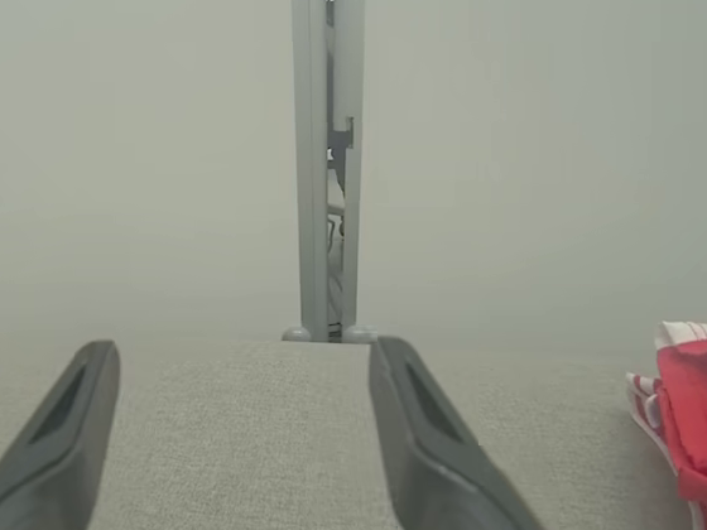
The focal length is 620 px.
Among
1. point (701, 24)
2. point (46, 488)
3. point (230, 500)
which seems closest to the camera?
point (46, 488)

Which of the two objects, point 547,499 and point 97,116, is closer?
point 547,499

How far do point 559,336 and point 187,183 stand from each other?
481 millimetres

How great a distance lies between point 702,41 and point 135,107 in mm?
591

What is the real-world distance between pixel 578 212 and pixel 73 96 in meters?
0.60

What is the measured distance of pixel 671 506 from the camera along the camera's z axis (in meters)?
0.32

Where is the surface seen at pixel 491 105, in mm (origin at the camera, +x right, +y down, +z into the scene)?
(141, -167, 708)

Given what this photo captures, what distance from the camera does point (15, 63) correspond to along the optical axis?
71.3 centimetres

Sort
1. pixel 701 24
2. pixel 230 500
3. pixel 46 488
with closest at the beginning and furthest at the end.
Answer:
1. pixel 46 488
2. pixel 230 500
3. pixel 701 24

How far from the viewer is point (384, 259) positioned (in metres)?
0.78

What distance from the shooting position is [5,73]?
717 millimetres

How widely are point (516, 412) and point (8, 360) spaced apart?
36.1cm

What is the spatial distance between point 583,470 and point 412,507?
0.934 ft

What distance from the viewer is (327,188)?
2.480 feet

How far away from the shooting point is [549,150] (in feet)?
2.36

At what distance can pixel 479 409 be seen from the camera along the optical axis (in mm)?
393

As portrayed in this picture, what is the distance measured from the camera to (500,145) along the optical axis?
722 millimetres

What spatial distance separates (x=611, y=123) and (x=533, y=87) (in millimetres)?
87

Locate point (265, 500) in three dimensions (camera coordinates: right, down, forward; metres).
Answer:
(-0.042, 0.115, 0.295)

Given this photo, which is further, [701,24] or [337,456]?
[701,24]

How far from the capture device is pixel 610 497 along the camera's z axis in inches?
12.50

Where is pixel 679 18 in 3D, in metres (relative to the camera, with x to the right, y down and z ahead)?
(0.306, -0.234, 0.669)
